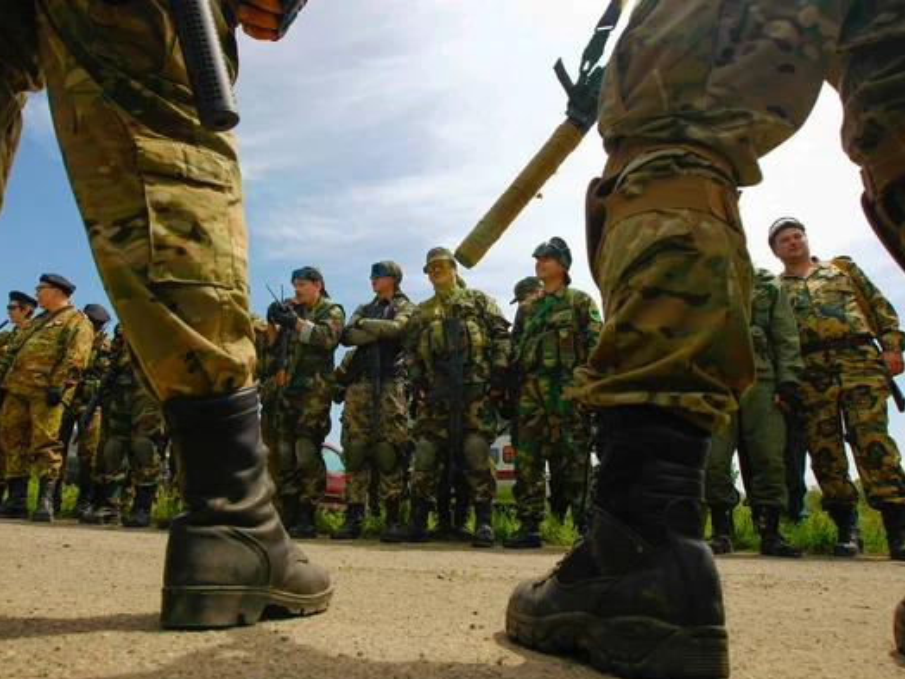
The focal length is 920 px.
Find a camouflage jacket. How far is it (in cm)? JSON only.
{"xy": [840, 306], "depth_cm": 478.0}
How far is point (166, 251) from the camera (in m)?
2.007
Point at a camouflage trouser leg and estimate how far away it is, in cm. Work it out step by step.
Pixel: (862, 432)
Edge pixels: (831, 372), (874, 507)
Apparent span = √((874 - 831)² + (507 - 372)²) = 142 px
True span ≈ 69.4 cm
Depth = focal length · true span / apparent span = 920 · 69.4 / 142 = 449.6 cm
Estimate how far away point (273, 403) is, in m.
5.848
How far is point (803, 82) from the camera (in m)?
1.935
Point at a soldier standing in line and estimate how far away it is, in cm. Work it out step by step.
Pixel: (848, 387)
Edge pixels: (793, 218), (890, 557)
Apparent span = √((890 - 793)² + (557 - 218)²) = 353 px
True span ≈ 176.9 cm
Depth = focal length · true span / apparent span = 920 · 176.9 / 353 = 461.0 cm
